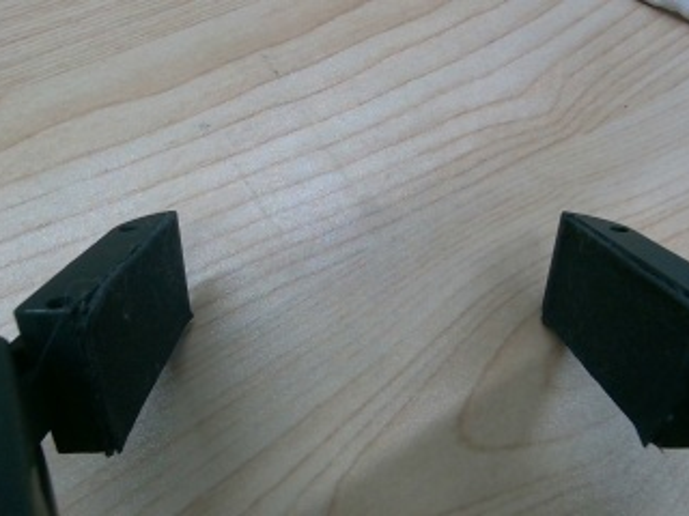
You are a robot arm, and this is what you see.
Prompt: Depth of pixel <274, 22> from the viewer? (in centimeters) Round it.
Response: About 13 cm

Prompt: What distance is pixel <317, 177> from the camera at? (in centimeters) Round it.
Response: About 11 cm

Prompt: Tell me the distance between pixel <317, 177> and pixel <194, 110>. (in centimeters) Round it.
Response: About 4 cm

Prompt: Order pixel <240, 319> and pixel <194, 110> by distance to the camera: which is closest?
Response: Pixel <240, 319>

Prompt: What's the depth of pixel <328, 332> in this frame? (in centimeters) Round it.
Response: About 10 cm

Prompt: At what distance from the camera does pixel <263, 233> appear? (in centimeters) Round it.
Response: About 11 cm

